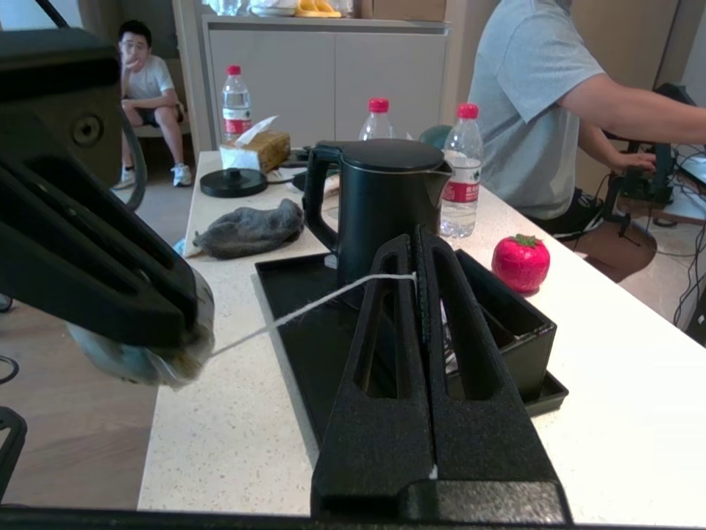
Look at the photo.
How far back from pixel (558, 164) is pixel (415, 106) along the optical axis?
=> 1.11m
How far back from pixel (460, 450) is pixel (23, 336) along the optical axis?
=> 2.01m
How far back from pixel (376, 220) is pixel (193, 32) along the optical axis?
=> 1.59m
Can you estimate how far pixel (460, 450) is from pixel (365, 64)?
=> 2.31m
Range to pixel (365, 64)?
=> 2.18m
